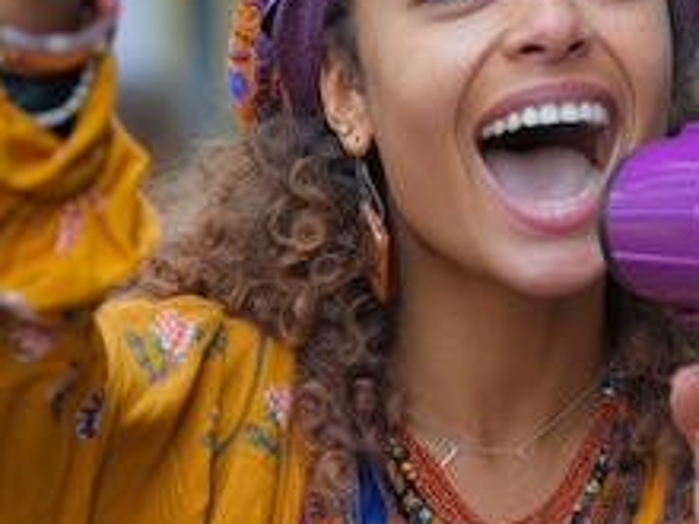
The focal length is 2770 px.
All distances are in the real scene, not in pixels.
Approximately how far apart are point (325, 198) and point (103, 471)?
498 mm

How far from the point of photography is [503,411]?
284cm

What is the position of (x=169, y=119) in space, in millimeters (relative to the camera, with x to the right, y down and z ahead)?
(-327, -261, 5078)

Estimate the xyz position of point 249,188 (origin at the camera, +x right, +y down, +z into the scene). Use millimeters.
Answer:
(-106, -78, 2961)

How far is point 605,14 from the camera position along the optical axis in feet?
8.73

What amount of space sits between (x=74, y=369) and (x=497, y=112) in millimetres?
521

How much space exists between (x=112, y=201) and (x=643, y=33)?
25.9 inches

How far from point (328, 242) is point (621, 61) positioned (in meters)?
0.41

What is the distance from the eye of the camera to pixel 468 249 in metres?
2.70

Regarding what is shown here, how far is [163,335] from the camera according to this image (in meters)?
2.65

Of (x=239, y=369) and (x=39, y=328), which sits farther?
(x=239, y=369)

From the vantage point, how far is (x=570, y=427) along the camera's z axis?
2849 millimetres

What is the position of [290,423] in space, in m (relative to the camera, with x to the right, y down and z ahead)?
(-0.06, 0.16, 2.71)

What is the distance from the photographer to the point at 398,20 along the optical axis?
2.69 meters

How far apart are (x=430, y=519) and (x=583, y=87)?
18.3 inches

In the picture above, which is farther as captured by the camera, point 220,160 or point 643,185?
point 220,160

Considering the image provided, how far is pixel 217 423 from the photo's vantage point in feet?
8.67

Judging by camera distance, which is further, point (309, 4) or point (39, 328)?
point (309, 4)

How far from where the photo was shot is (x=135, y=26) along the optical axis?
1813cm

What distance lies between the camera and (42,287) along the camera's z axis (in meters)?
2.25

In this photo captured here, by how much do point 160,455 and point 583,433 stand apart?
481mm
